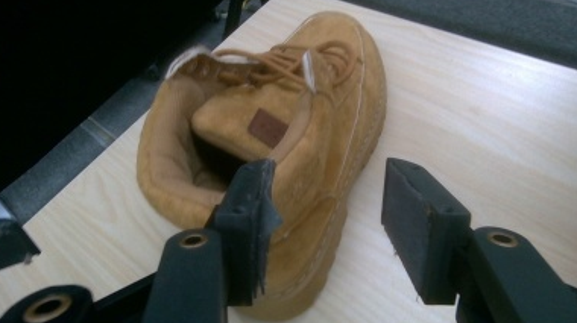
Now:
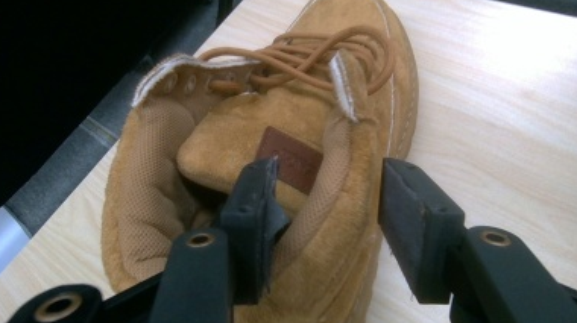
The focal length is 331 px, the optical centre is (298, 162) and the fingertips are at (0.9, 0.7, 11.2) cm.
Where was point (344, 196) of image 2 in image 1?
[303, 140]
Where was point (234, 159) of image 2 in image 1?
[233, 125]
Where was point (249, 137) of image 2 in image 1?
[245, 112]
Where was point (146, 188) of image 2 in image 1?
[170, 134]
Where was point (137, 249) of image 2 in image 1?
[162, 171]
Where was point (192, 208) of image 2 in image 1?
[197, 165]
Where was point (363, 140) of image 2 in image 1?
[319, 104]
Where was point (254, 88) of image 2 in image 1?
[252, 83]
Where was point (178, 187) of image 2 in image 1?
[189, 142]
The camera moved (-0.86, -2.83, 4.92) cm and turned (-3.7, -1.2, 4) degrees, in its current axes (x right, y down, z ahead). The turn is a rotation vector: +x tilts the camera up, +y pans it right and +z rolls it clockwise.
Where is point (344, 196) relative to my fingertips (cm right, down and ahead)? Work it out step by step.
Same point in image 1: (303, 140)
Lens distortion: small
With the camera's turn undone = (303, 140) rotated by (3.7, 1.2, -4) degrees = (308, 118)
Parallax in y = 118 - 196 = -78 px
Pixels from centre = 118 - 162 = -44 px
Depth = (focal length * move down - pixels from centre * move ahead) / parallax = (331 * (-2.83) - (-44) * 4.92) / (-78) = (-936.73 - (-216.48)) / (-78) = -720.25 / (-78) = 9.2 cm
Right of the camera = (x - centre x) * depth / focal length = (344 - 298) * 9.2 / 331 = 1.3 cm
Down from the camera = (y - centre y) * depth / focal length = (196 - 162) * 9.2 / 331 = 0.9 cm
Offset = (right, down, depth) - fingertips = (1.3, 0.9, 9.2) - (0.9, 0.7, 11.2) = (0.4, 0.2, -2.0) cm
Between the fingers? yes
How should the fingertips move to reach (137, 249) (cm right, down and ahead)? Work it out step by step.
Same point in image 1: (162, 171)
Lens distortion: small
With the camera's turn undone = (162, 171) rotated by (3.7, 1.2, -4) degrees = (170, 159)
Parallax in y = 159 - 249 = -90 px
Pixels from centre = 159 - 162 = -3 px
Depth = (focal length * move down - pixels from centre * move ahead) / parallax = (331 * (-2.83) - (-3) * 4.92) / (-90) = (-936.73 - (-14.76)) / (-90) = -921.97 / (-90) = 10.2 cm
Right of the camera = (x - centre x) * depth / focal length = (137 - 298) * 10.2 / 331 = -5.0 cm
Down from the camera = (y - centre y) * depth / focal length = (249 - 162) * 10.2 / 331 = 2.7 cm
Offset = (right, down, depth) - fingertips = (-5.0, 2.7, 10.2) - (0.9, 0.7, 11.2) = (-5.9, 2.0, -1.0) cm
Between the fingers? no
